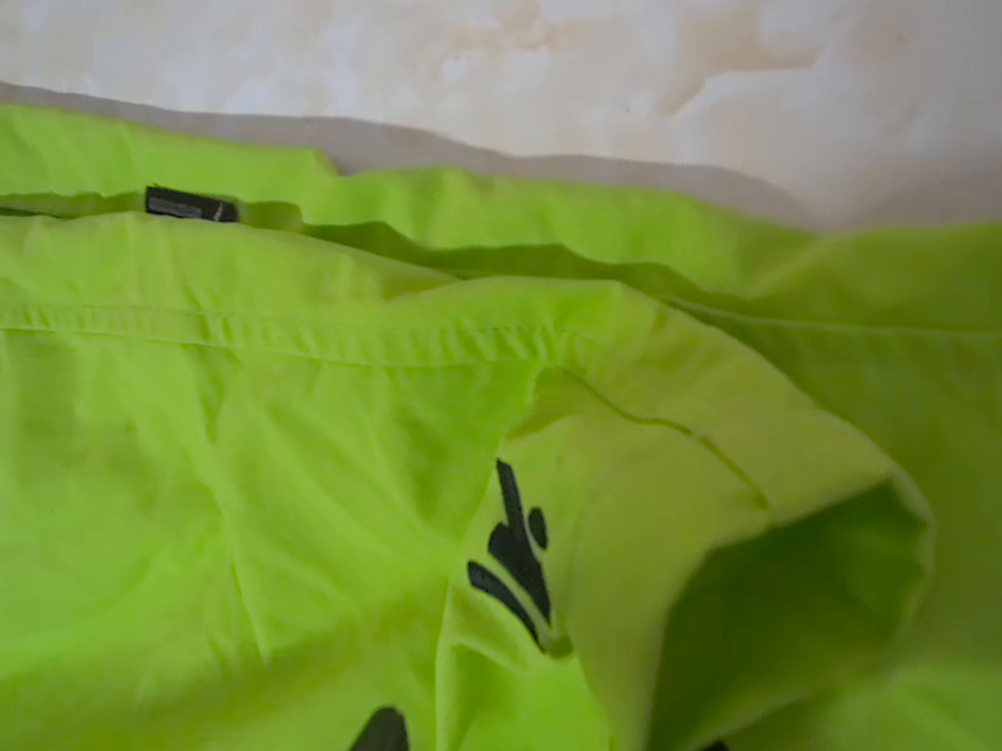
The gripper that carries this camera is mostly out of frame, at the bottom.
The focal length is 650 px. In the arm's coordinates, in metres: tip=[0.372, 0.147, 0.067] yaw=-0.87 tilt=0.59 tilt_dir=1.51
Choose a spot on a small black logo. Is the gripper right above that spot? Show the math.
Small black logo: pixel (519, 534)
Spot straight below the gripper: (624, 605)
Gap right in the picture ~ -0.009 m
Gap up in the picture ~ 0.022 m
Picture right, in the arm's axes = (cos(yaw), sin(yaw)) = (cos(-0.87), sin(-0.87)) = (0.645, -0.764)
Picture up, in the arm's axes = (-sin(yaw), cos(yaw)) = (0.764, 0.645)
Move = gap right * picture right + gap up * picture up = -0.009 * (0.645, -0.764) + 0.022 * (0.764, 0.645) = (0.011, 0.021) m
Goal = tip + move = (0.372, 0.147) + (0.011, 0.021) = (0.383, 0.168) m
Distance to move = sqrt(0.011**2 + 0.021**2) = 0.024 m
Lined up (within 0.02 m)? 0.024 >= 0.02, so no
